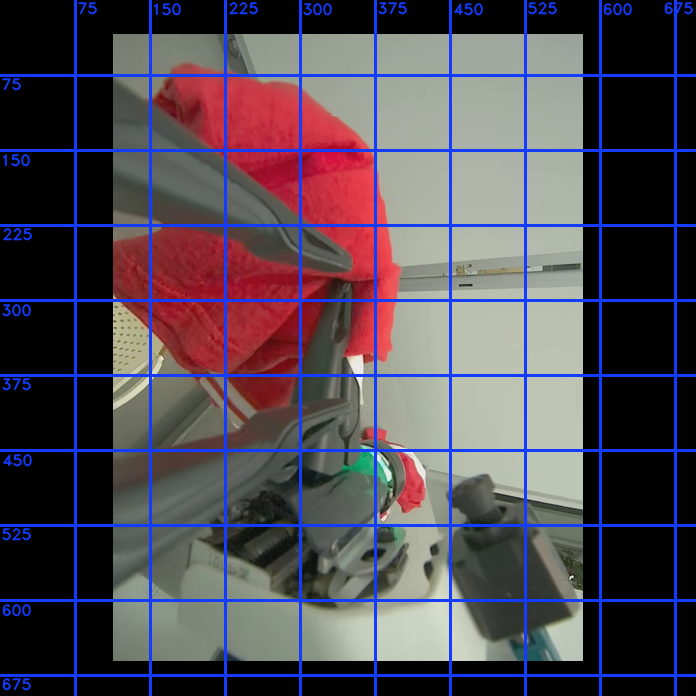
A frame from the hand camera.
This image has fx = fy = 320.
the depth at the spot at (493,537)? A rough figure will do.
Its depth is about 0.10 m.
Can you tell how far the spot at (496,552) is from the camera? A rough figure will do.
Approximately 0.10 m.
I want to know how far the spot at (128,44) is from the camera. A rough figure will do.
About 0.51 m.
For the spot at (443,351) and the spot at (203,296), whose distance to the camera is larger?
The spot at (443,351) is farther.
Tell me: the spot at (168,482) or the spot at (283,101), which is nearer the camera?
The spot at (168,482).
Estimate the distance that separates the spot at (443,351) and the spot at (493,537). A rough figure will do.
Straight line: 0.92 m.
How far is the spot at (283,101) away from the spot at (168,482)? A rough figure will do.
It comes to 0.10 m.
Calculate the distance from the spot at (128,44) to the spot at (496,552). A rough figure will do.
Roughly 0.85 m.
